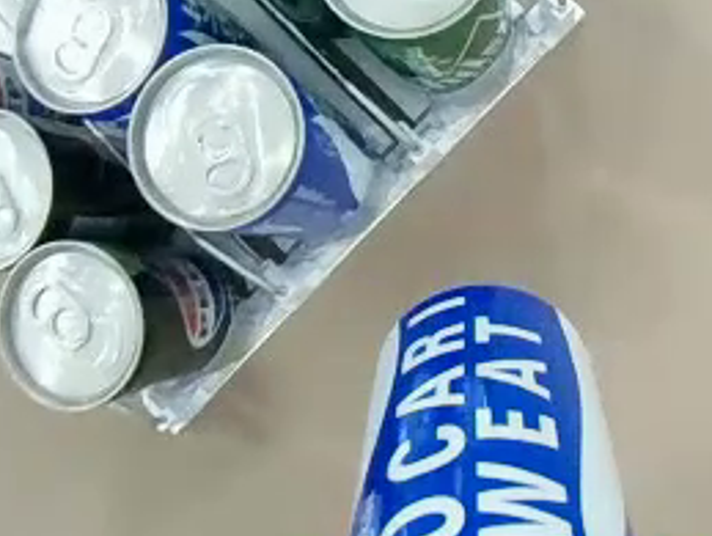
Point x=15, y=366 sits 0.307 m from the camera.
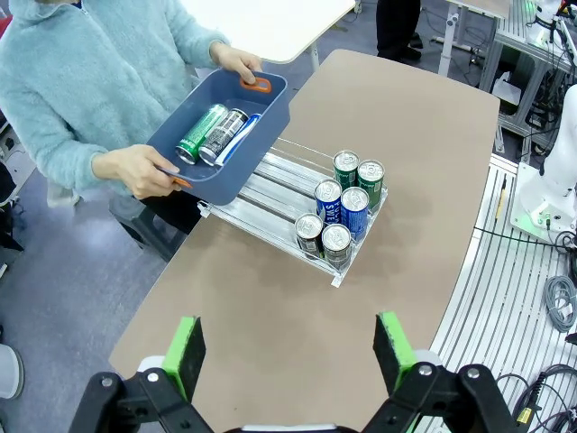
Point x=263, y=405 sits 0.558 m from the camera.
